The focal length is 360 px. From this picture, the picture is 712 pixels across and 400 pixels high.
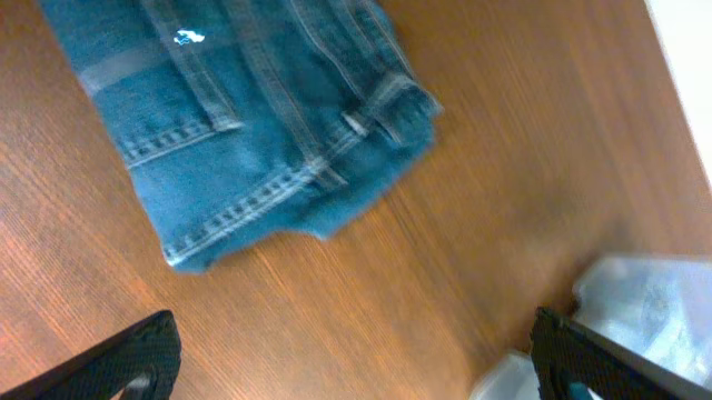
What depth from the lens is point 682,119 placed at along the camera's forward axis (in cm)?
45.1

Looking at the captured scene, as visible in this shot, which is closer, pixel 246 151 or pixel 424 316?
pixel 246 151

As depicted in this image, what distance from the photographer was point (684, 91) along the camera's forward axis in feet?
1.473

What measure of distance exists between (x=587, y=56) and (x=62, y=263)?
20.18 inches

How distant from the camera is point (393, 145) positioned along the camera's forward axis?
253mm

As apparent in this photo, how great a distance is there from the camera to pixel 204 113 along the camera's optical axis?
20.3 centimetres

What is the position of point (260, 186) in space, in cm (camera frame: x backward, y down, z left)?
(-21.1, -0.9, 5.6)

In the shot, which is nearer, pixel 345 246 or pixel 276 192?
pixel 276 192

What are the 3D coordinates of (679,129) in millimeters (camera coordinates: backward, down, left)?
(-448, -90, -404)

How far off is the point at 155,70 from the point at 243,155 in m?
0.065

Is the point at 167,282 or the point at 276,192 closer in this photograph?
the point at 276,192

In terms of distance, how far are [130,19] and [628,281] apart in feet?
1.567

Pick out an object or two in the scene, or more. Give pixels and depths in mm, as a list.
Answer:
- blue jeans (256, 122): 212 mm

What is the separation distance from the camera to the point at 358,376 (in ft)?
0.999

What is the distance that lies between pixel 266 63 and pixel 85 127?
127mm

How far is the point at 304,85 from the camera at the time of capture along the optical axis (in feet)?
0.748

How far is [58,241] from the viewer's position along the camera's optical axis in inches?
9.05

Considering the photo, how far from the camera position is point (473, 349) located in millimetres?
345
